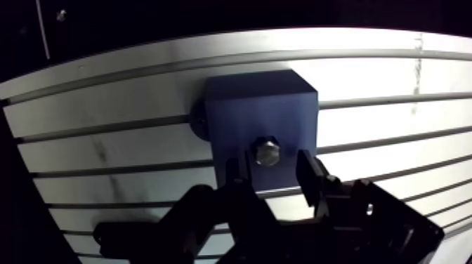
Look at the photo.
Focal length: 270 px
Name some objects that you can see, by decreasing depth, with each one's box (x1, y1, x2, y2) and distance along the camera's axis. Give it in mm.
1. silver hex bolt: [254, 137, 280, 166]; 176 mm
2. blue block: [205, 70, 319, 191]; 172 mm

